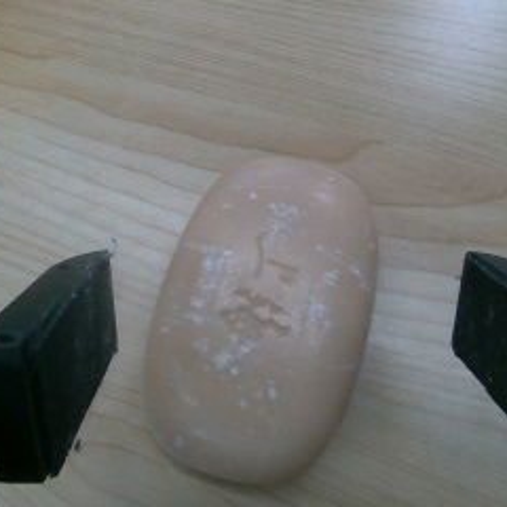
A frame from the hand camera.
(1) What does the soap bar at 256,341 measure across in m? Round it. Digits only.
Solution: 0.05
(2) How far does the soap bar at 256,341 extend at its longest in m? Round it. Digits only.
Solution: 0.09
